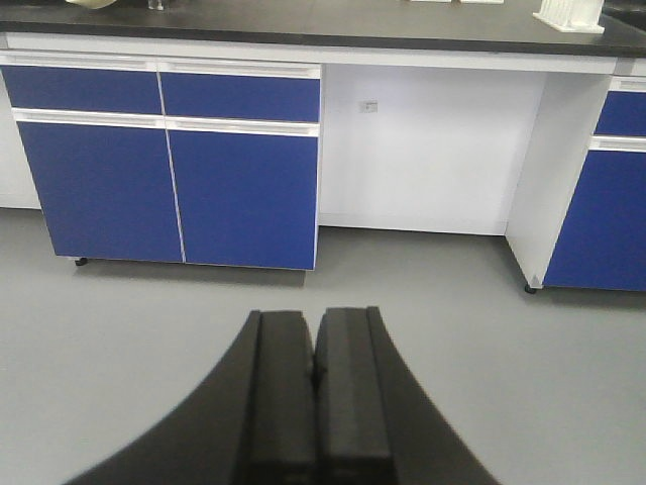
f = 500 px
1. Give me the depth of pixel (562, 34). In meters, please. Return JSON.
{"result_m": 1.17}
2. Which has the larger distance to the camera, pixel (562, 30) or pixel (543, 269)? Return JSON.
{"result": "pixel (543, 269)"}
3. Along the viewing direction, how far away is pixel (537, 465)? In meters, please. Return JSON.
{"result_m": 1.03}
